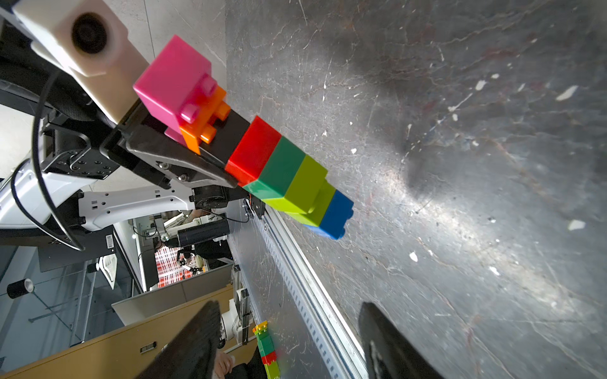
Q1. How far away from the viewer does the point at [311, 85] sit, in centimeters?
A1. 28.1

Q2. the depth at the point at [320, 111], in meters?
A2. 0.274

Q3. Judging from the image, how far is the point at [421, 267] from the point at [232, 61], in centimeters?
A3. 59.5

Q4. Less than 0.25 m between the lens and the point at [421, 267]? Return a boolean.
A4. True

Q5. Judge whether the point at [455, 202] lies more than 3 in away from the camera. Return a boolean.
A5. True

